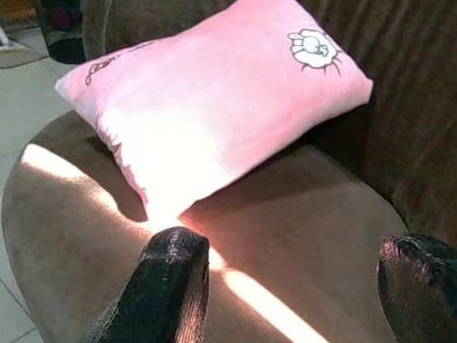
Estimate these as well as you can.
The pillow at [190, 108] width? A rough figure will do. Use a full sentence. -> The real width of the pillow at [190, 108] is roughly 219 mm.
